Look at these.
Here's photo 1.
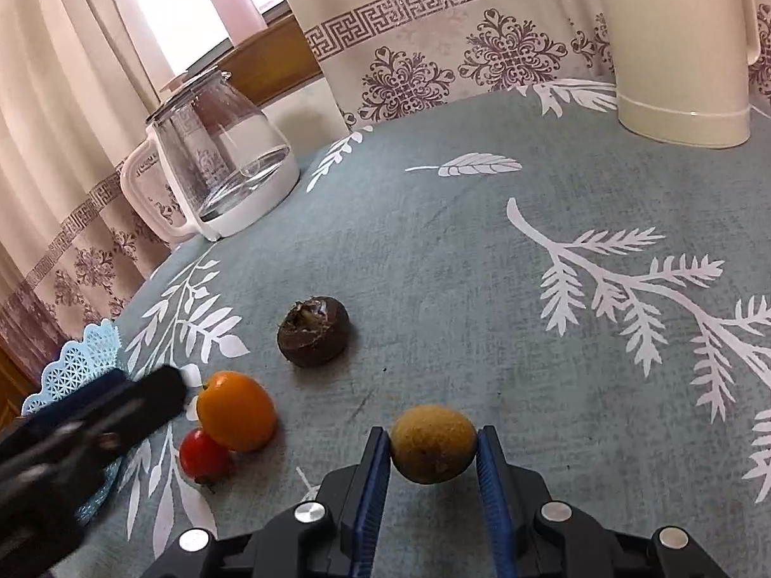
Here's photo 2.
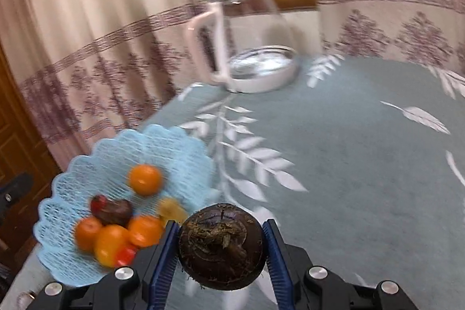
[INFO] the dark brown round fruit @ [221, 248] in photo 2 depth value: 98 millimetres
